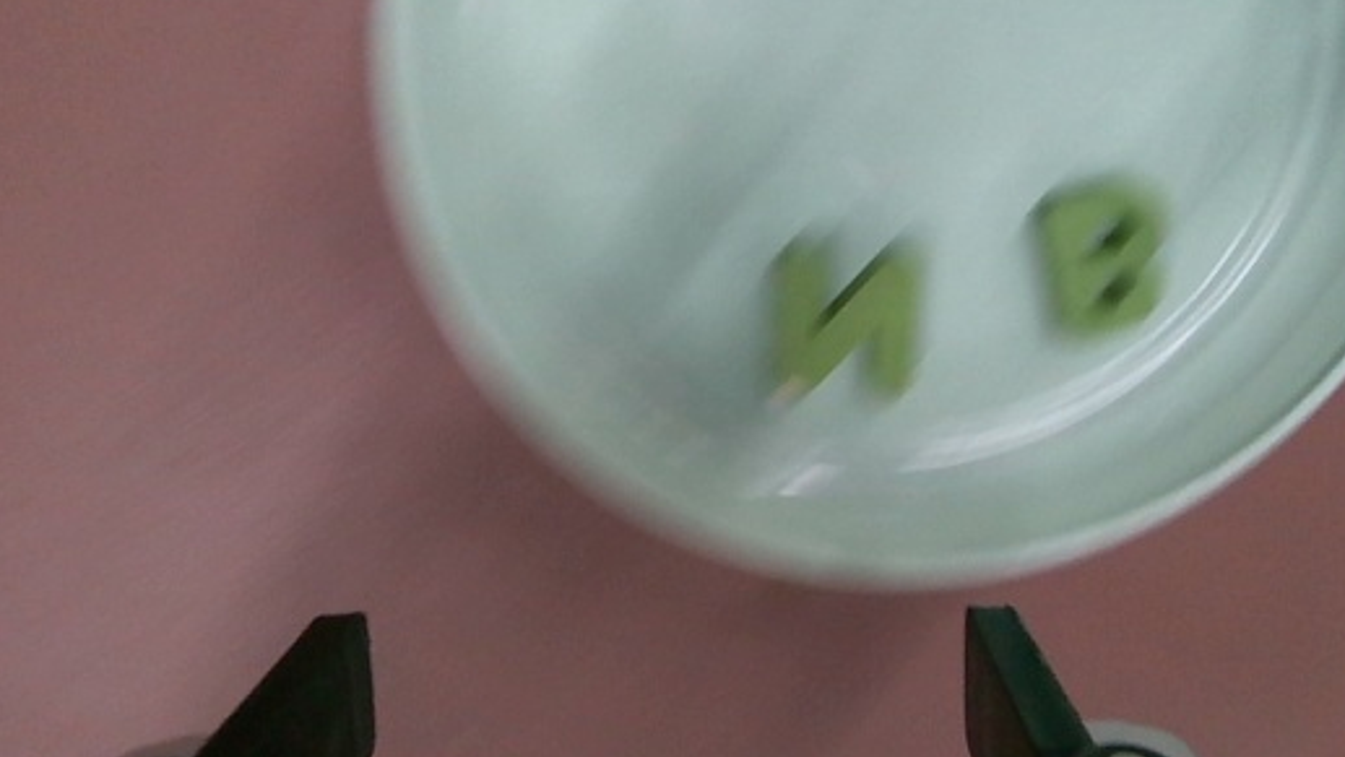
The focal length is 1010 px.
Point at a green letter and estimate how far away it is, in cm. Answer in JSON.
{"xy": [875, 310], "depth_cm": 20.8}
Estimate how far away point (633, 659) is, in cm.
23.7
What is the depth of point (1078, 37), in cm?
19.8
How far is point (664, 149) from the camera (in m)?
0.20
